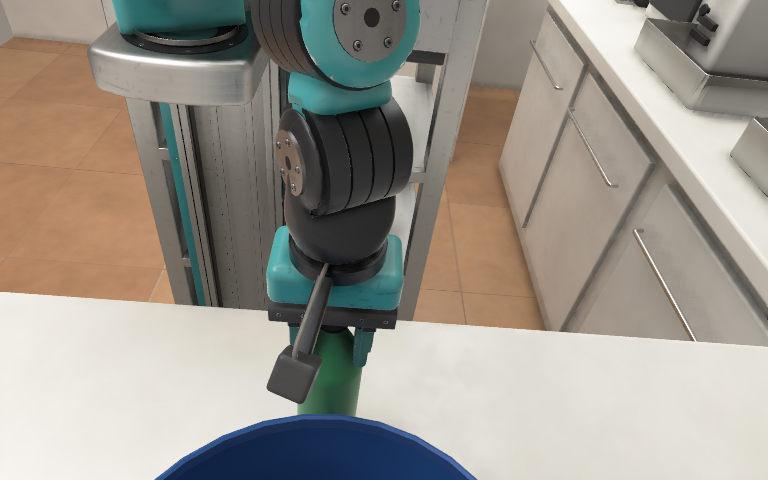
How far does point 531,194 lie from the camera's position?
2.07 metres

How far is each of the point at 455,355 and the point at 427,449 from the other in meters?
0.36

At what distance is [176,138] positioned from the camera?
0.81 m

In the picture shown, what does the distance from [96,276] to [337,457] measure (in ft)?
5.65

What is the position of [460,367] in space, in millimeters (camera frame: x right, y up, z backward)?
(101, -168, -681)

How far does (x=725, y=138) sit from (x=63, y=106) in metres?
2.83

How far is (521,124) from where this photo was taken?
2263 millimetres

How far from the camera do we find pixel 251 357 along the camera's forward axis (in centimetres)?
65.7

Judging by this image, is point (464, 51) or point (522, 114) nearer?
point (464, 51)

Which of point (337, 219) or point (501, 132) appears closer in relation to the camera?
point (337, 219)

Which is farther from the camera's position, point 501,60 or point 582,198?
point 501,60

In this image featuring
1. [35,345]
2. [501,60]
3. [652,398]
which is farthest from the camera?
[501,60]

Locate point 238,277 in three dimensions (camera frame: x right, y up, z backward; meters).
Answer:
(-0.303, -0.078, -1.074)

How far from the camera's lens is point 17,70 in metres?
2.82

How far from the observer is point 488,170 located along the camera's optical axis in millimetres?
2604

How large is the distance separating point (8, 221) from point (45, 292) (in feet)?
1.46

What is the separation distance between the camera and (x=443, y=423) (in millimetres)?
619

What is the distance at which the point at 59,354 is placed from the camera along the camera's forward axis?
2.068ft

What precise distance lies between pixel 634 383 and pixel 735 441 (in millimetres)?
128

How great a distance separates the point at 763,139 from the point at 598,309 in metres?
0.61

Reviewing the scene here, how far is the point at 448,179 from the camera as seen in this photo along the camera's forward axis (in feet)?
8.22

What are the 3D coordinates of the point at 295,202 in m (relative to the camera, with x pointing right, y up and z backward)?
(-0.053, 0.023, -0.310)

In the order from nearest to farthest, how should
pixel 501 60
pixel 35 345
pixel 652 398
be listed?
1. pixel 35 345
2. pixel 652 398
3. pixel 501 60
